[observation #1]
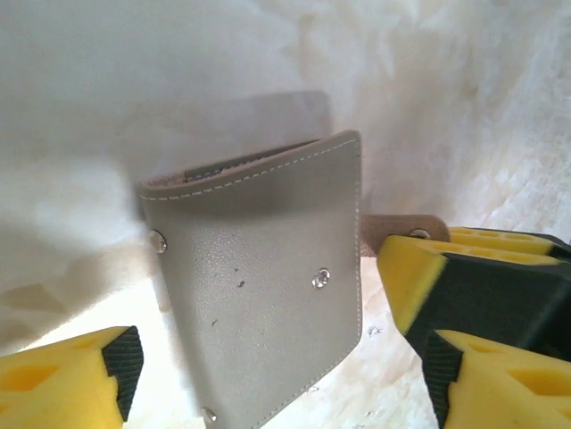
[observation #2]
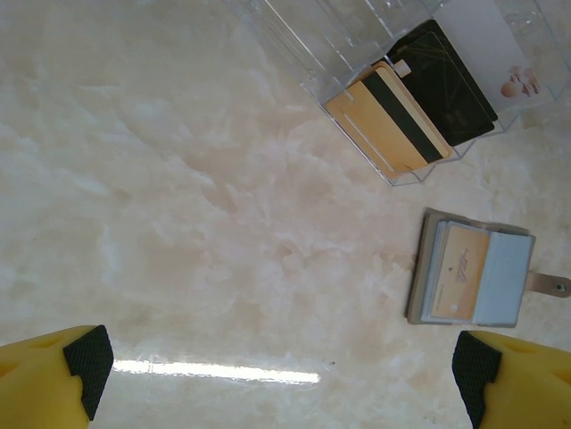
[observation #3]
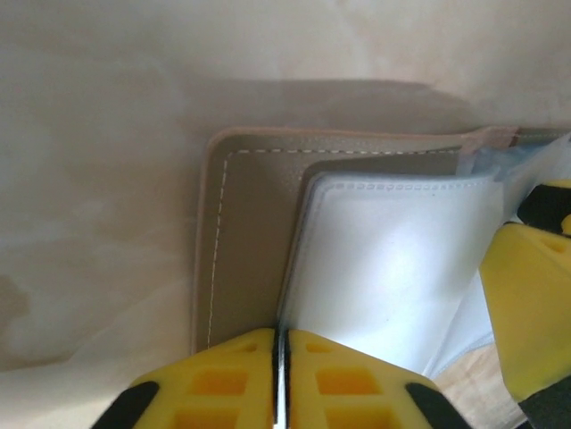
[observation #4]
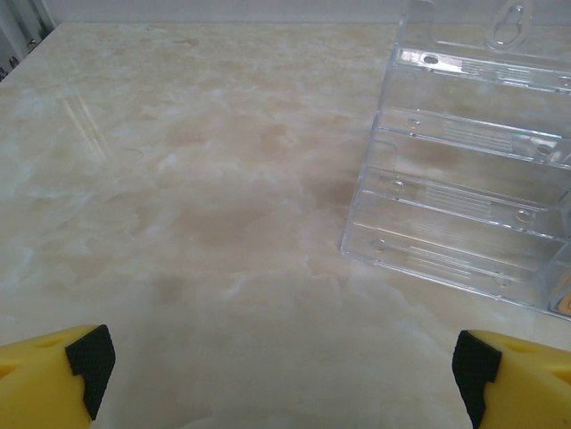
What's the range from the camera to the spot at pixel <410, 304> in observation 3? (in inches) About 4 inches from the camera.
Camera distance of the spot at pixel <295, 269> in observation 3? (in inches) 3 inches.
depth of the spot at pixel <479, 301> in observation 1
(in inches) Somewhere near 5 inches.
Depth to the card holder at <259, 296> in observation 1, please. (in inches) I'd estimate 5 inches.
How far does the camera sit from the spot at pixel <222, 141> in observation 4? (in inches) I'd estimate 10 inches.
